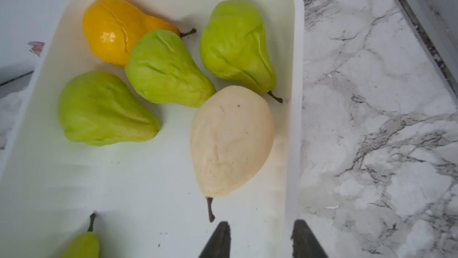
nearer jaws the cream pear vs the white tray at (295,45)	cream pear
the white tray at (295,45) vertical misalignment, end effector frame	up: 7.4 cm
